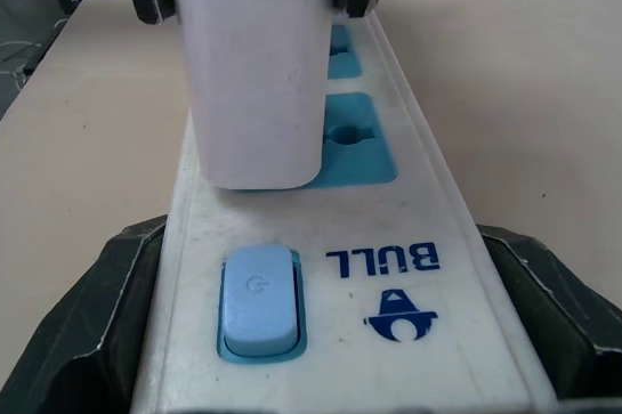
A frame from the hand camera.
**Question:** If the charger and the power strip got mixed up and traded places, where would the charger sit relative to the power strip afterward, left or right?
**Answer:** right

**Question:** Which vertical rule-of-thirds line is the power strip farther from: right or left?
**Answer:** left

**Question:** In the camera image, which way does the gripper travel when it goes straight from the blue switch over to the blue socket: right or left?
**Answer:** right

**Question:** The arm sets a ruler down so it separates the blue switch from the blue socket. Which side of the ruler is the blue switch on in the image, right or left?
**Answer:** left

